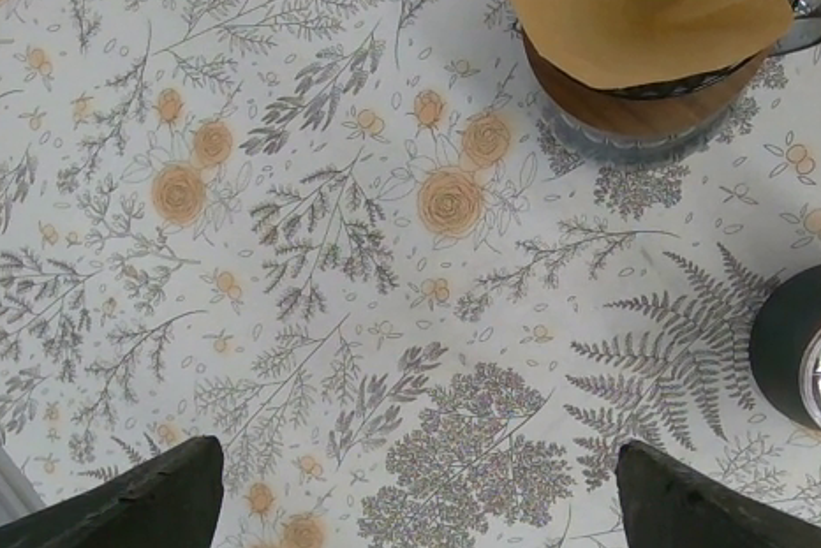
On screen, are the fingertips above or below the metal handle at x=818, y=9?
below

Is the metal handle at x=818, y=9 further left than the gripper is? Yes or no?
no

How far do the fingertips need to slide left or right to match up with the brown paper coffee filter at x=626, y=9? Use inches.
right 3 inches

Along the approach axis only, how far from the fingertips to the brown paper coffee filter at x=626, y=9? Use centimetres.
~17 centimetres

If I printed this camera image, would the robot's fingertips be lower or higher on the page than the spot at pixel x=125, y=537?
higher

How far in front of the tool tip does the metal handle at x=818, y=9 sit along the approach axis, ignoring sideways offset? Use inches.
~8 inches

